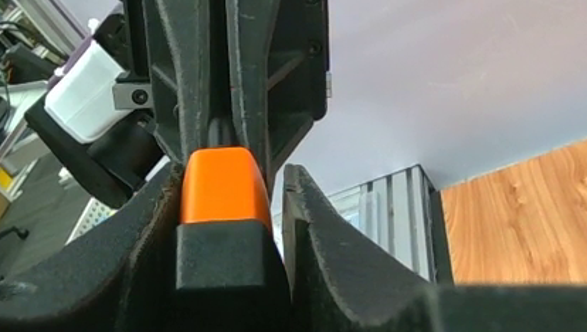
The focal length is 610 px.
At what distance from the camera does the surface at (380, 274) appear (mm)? 85 mm from the camera.
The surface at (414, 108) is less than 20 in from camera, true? no
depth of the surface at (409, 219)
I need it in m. It's about 0.797 m away.
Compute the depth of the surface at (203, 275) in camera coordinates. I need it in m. Depth: 0.100 m.
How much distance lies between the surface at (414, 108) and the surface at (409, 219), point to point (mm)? Straight line: 142 mm.
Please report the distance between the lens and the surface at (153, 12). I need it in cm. Close to 19.5 cm.
